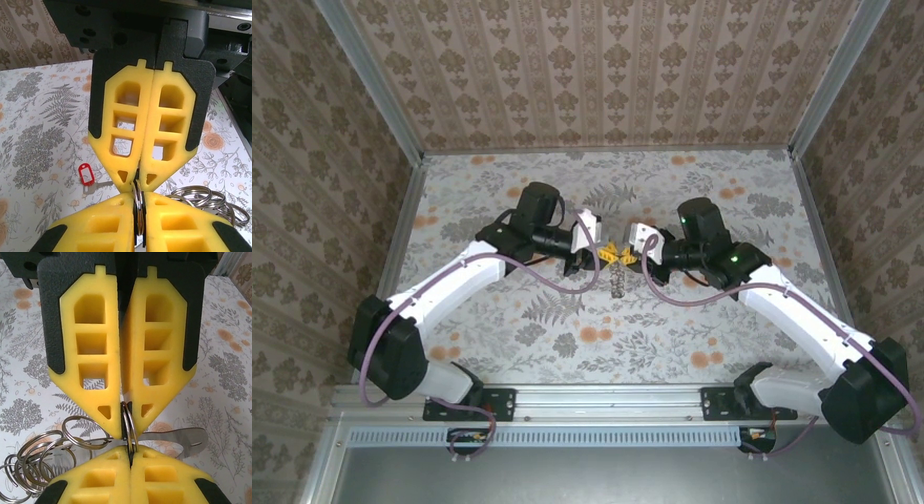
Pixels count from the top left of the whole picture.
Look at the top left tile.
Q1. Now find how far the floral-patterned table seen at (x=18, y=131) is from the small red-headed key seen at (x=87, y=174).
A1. 8.0 inches.

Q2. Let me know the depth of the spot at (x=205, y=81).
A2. 3.3 inches.

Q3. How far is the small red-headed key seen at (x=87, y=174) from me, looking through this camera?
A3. 14.6 inches.

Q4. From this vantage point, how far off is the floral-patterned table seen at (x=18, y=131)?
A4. 18.2 inches.

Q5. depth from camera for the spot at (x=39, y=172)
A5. 15.2 inches.

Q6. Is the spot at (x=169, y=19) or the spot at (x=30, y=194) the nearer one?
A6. The spot at (x=169, y=19).

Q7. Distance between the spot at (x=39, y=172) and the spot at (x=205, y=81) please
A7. 14.7 inches.

